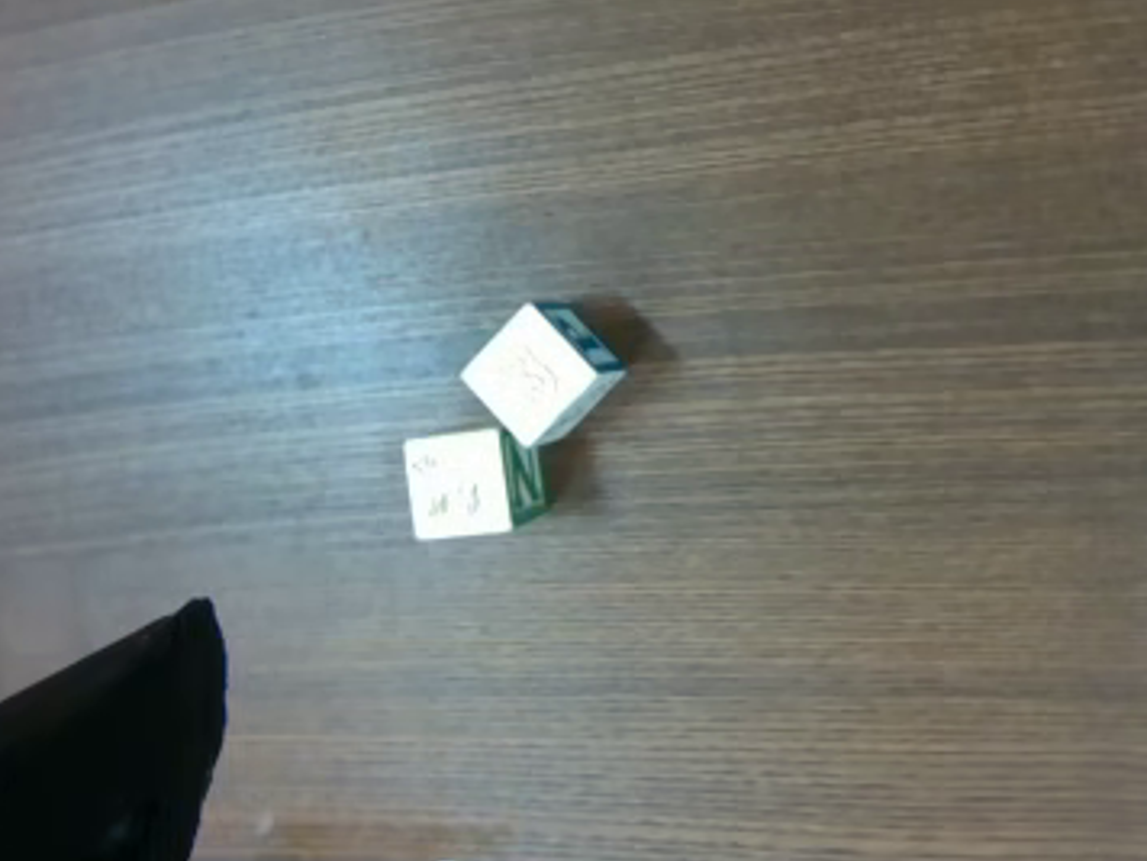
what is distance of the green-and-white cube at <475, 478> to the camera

The range from the camera to the green-and-white cube at <475, 478> is 29.7 cm.

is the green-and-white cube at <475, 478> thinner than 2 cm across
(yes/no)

No.

